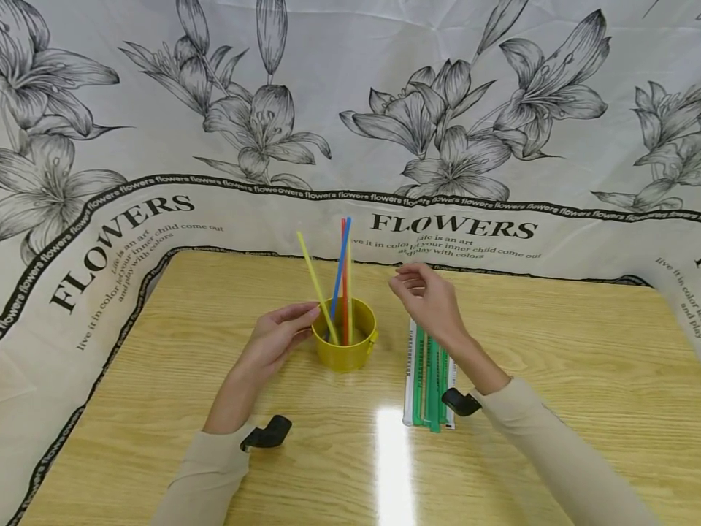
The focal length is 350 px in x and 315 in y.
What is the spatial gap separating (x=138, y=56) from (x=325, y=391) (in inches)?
21.92

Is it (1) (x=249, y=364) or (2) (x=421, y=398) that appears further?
(2) (x=421, y=398)

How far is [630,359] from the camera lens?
596 millimetres

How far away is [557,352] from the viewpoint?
1.968 ft

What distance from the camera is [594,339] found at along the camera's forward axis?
2.040 feet

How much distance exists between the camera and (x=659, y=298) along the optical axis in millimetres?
682

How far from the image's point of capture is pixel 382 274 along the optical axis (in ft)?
2.337

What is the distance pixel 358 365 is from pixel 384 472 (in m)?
0.169

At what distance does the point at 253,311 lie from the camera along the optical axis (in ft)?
2.175

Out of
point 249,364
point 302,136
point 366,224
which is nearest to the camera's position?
point 249,364

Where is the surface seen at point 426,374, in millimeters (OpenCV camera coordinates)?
(125, 202, 574)

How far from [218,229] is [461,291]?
19.49 inches

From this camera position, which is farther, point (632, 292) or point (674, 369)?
point (632, 292)

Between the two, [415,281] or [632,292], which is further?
[632,292]

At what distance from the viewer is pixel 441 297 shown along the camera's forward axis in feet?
1.498

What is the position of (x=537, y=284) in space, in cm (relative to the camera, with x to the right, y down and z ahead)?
(38.2, 4.9, 70.3)

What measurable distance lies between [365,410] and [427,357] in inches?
5.51

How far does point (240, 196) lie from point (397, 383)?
1.425 feet

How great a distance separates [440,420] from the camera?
526mm

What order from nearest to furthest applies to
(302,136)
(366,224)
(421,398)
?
1. (302,136)
2. (421,398)
3. (366,224)

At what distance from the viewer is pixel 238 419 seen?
1.362 feet

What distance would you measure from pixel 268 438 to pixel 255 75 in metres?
0.480

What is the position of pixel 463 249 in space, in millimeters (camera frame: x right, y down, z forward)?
(219, -29, 674)
